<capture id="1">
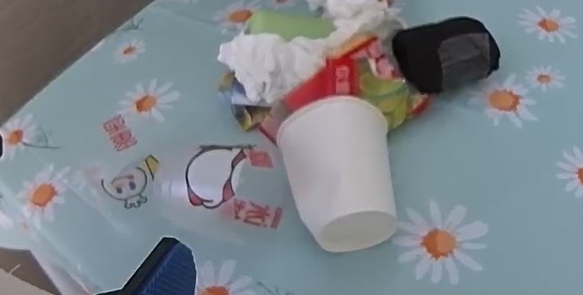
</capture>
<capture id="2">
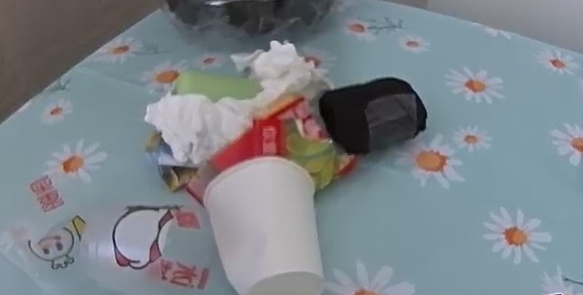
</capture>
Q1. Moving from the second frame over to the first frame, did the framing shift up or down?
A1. down

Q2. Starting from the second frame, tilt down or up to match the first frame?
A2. down

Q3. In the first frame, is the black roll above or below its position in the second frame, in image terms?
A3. above

